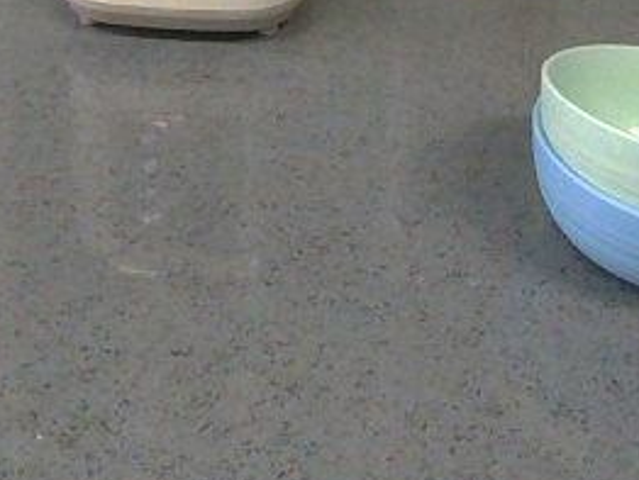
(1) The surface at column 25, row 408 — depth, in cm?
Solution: Somewhere near 34 centimeters.
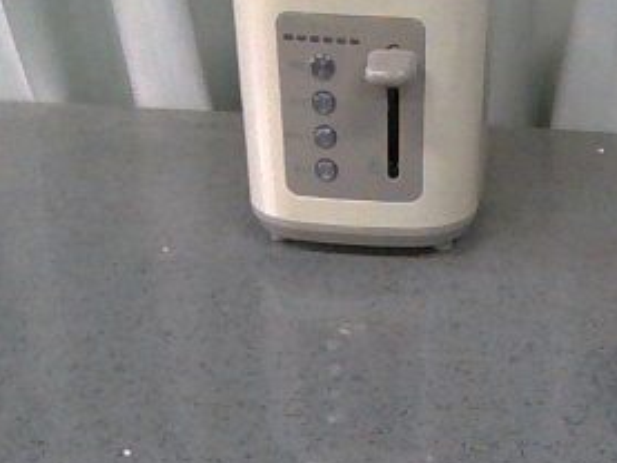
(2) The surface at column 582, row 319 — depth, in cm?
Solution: Somewhere near 50 centimeters.
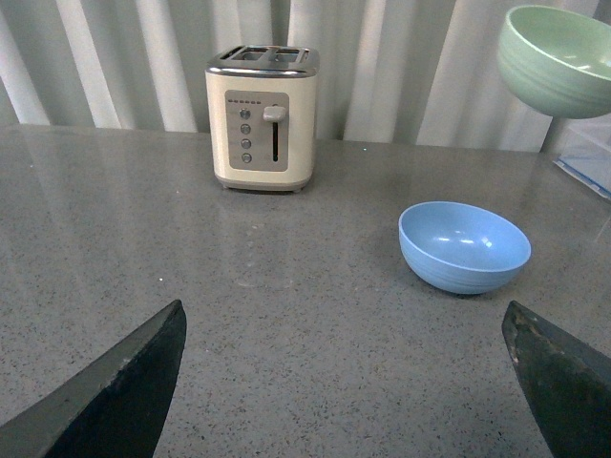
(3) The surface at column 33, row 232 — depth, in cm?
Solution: Somewhere near 47 centimeters.
